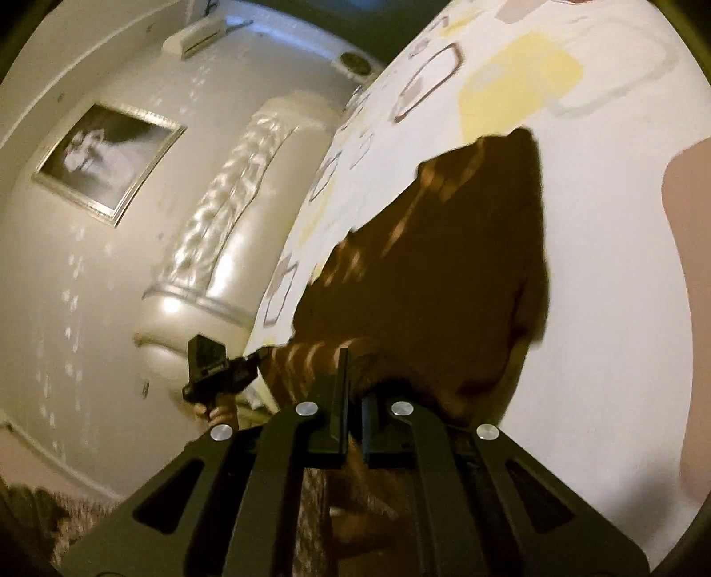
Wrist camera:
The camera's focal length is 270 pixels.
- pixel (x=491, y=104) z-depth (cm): 23
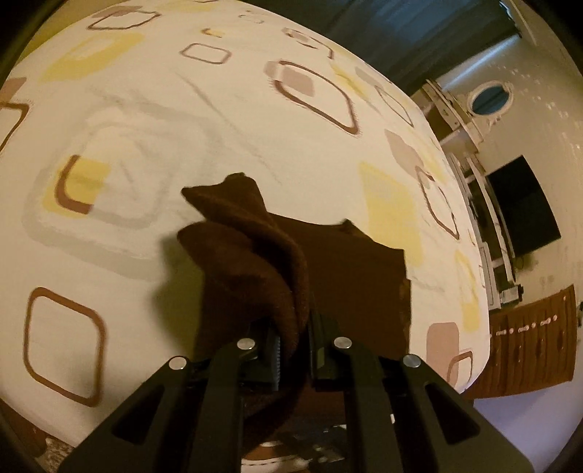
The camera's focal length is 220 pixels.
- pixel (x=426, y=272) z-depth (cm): 39
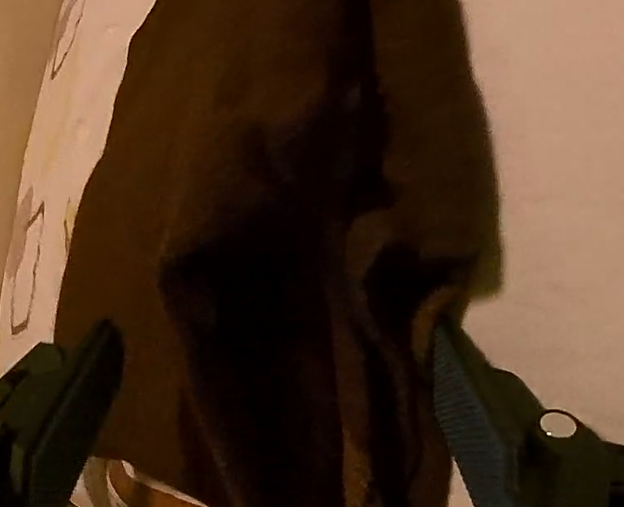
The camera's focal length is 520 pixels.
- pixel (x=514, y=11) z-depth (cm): 10
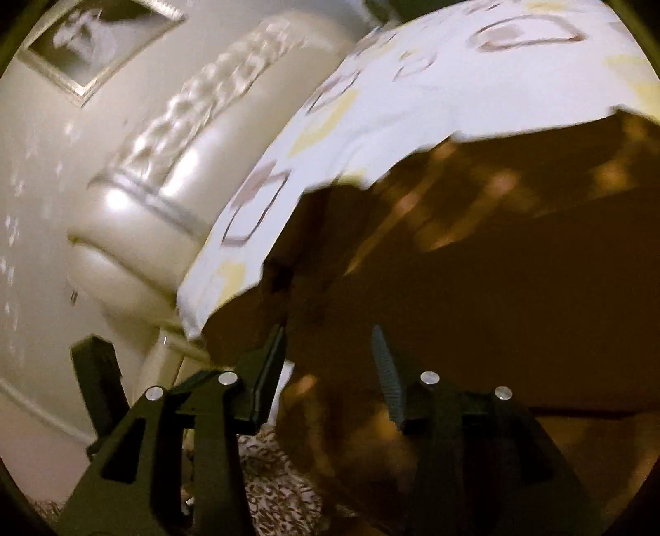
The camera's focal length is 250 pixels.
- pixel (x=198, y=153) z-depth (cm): 77
